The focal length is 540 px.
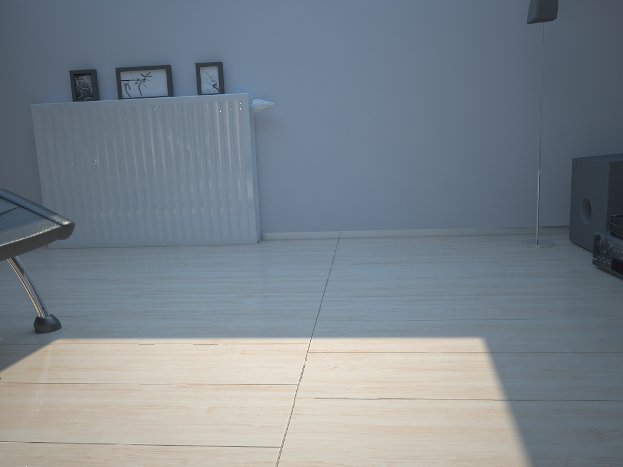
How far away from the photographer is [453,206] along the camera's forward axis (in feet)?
9.54

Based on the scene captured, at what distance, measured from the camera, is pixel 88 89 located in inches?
116

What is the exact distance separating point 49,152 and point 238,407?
2374mm

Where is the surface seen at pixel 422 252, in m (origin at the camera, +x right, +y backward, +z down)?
(0.52, -2.54, 0.09)

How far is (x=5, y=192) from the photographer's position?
59.3 inches

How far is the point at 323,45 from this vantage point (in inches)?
111

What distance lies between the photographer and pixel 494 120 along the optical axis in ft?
9.22

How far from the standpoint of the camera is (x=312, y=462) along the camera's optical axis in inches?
36.2

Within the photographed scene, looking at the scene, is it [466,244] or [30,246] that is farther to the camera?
[466,244]

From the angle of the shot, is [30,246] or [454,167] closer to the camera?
[30,246]

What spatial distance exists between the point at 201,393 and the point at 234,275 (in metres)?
1.08

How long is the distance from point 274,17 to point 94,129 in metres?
1.13

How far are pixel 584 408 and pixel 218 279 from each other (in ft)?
4.82

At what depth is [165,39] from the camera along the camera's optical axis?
2908 mm

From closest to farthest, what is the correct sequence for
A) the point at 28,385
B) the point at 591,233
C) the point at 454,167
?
the point at 28,385
the point at 591,233
the point at 454,167

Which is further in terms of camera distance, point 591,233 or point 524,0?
point 524,0

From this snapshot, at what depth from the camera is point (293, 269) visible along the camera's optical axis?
2.32 metres

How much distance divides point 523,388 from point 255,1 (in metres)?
2.40

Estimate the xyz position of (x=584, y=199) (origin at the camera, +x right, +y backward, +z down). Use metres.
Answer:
(1.24, -2.44, -0.16)

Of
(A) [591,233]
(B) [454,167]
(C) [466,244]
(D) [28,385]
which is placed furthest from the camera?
(B) [454,167]

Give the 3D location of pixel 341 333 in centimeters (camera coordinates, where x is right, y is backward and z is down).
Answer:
(8, -153, 28)

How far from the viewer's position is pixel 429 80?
2807 mm

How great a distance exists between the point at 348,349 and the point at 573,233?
1.67 m
